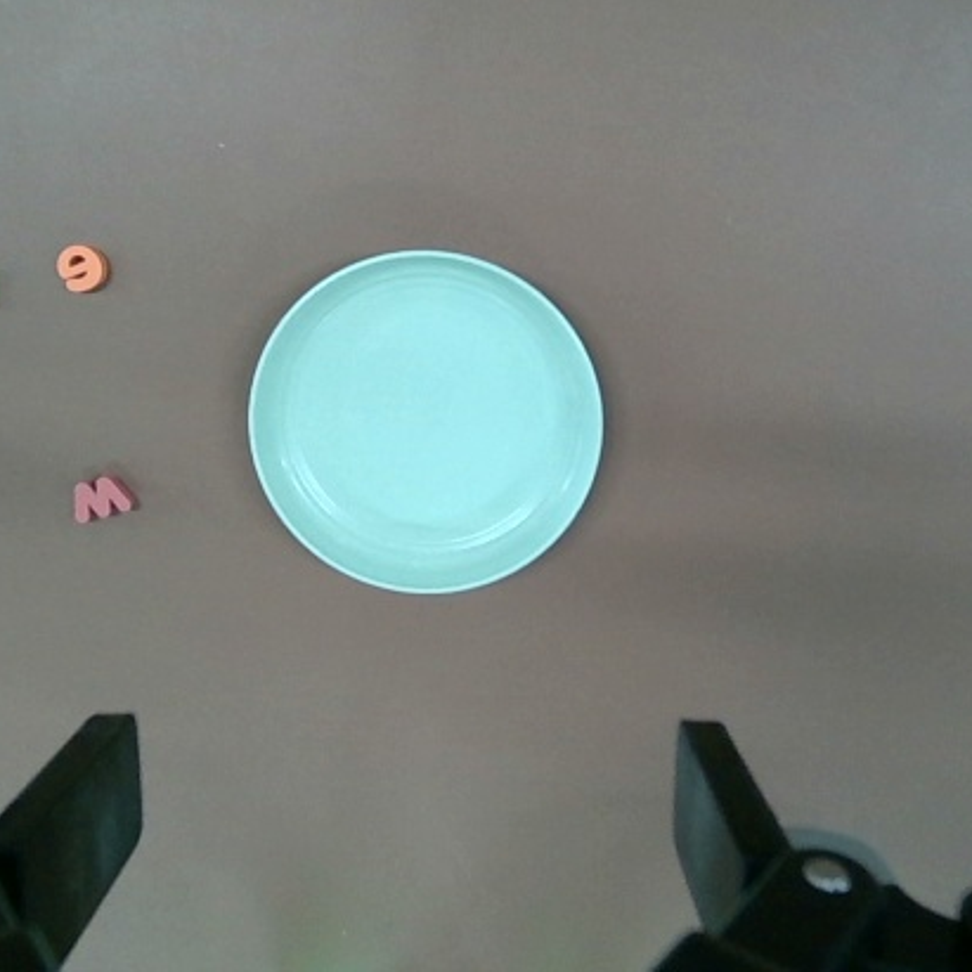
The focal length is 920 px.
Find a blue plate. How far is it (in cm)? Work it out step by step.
Position in the image: (426, 398)
Opposite edges: (249, 422), (601, 422)
Span in the image = 601 − 249 = 352 px
Physical span ≈ 19.9 cm
Distance = focal length × physical span ÷ span in the image = 920 × 19.9 ÷ 352 = 52.0 cm
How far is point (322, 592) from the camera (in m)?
0.567
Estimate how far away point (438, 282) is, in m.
0.508
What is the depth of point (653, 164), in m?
0.501
